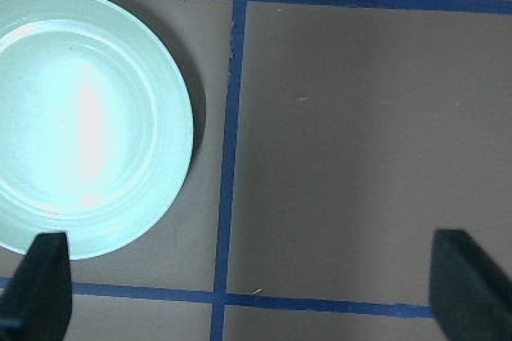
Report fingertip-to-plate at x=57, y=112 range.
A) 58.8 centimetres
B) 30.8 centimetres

B

